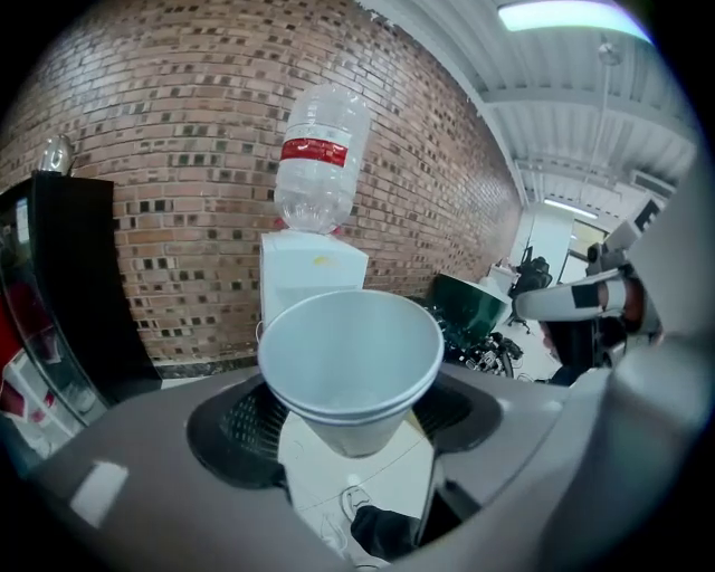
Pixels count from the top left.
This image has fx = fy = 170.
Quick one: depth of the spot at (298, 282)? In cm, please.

around 41.6cm

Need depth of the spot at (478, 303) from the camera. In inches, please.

around 47.9in

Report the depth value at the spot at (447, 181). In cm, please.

around 115.7cm

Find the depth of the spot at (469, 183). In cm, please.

around 134.4cm

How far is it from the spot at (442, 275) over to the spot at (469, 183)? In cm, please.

around 98.1cm

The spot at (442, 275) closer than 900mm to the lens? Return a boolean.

false

